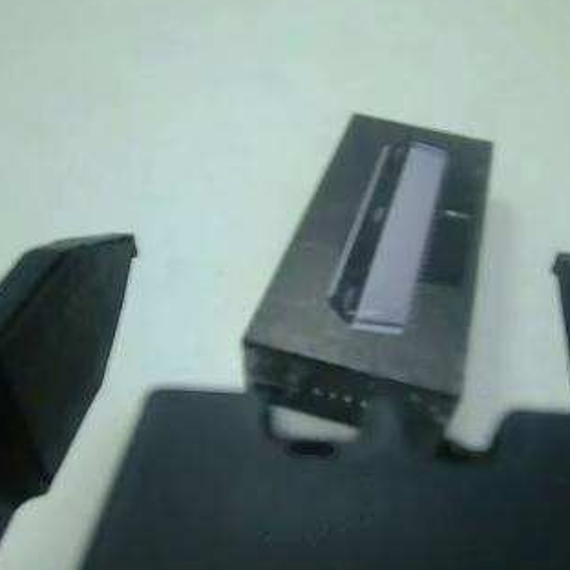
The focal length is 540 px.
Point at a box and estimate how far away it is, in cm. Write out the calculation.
Location: (364, 315)
Opposite edges: (286, 255), (474, 294)
Apparent size = sqrt((474 - 286)**2 + (294 - 255)**2) = 192 px
Physical size ~ 5.2 cm
Depth = focal length * physical size / apparent size = 540 * 5.2 / 192 = 14.6 cm
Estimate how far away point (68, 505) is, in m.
0.130
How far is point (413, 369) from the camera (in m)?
0.126
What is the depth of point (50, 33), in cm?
27.6
